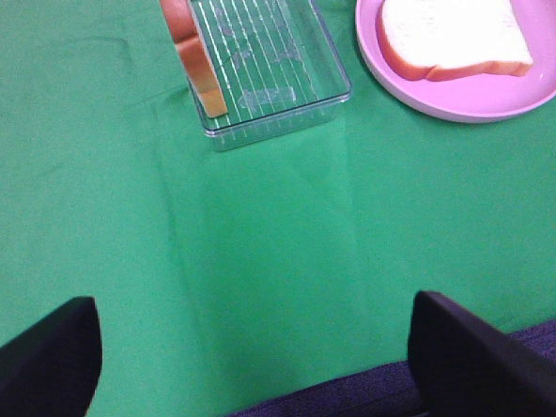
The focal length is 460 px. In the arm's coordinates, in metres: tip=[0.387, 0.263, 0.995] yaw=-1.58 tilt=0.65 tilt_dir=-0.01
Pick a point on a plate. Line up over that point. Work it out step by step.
Plate: pixel (484, 98)
Going straight down, the gripper lands at: (245, 338)
Offset right in the image: about 0.222 m
Offset up in the image: about 0.221 m
Image right, in the arm's axes = (cos(yaw), sin(yaw)) = (cos(-1.58), sin(-1.58)) = (-0.009, -1.000)
Image up, in the arm's axes = (-sin(yaw), cos(yaw)) = (1.000, -0.009)
Move = offset right * image right + offset up * image up = 0.222 * (-0.009, -1.000) + 0.221 * (1.000, -0.009) = (0.219, -0.224) m
Goal = tip + move = (0.387, 0.263) + (0.219, -0.224) = (0.606, 0.039) m
Length of the move = sqrt(0.219^2 + (-0.224)^2) = 0.313 m
Already lined up (within 0.02 m)? 0.313 >= 0.02, so no
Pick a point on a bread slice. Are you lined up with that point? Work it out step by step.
Bread slice: pixel (431, 39)
Going straight down, the gripper lands at: (245, 338)
Offset right in the image: about 0.171 m
Offset up in the image: about 0.274 m
Image right, in the arm's axes = (cos(yaw), sin(yaw)) = (cos(-1.58), sin(-1.58)) = (-0.009, -1.000)
Image up, in the arm's axes = (-sin(yaw), cos(yaw)) = (1.000, -0.009)
Move = offset right * image right + offset up * image up = 0.171 * (-0.009, -1.000) + 0.274 * (1.000, -0.009) = (0.272, -0.173) m
Goal = tip + move = (0.387, 0.263) + (0.272, -0.173) = (0.659, 0.090) m
Length of the move = sqrt(0.272^2 + (-0.173)^2) = 0.322 m
Lined up (within 0.02 m)? 0.322 >= 0.02, so no
